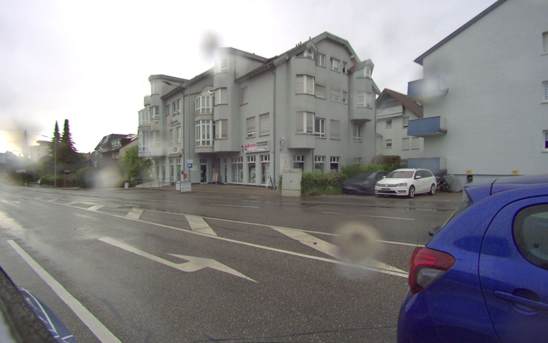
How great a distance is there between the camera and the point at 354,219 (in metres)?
8.45

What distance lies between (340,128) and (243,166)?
1074 centimetres

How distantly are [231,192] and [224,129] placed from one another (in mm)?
6734

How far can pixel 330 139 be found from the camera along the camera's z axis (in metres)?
25.6

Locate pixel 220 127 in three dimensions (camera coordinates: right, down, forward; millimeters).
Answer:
(-4408, -3788, 25561)

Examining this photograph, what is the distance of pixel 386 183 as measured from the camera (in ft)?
47.0

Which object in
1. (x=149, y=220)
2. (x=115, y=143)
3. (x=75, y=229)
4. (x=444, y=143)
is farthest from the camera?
(x=115, y=143)

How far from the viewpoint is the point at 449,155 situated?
63.0 ft

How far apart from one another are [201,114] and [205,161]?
4987 millimetres

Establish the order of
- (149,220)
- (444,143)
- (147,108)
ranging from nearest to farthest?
(149,220), (444,143), (147,108)

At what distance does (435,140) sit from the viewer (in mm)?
19870

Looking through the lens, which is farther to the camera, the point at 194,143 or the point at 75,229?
the point at 194,143

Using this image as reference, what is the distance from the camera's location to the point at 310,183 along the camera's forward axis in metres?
16.8

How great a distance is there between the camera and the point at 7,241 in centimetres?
665

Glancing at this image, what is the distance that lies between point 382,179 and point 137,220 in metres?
11.8

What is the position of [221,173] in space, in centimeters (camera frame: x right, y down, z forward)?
(-488, 32, 2889)

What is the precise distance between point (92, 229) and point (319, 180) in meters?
12.3

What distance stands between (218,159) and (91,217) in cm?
1959

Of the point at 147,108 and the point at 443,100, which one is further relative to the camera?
the point at 147,108

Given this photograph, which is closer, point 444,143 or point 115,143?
point 444,143

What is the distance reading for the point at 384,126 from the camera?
40.0 m

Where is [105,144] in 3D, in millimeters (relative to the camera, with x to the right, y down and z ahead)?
(-40845, -6374, 70879)

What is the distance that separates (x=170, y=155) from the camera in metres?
31.5
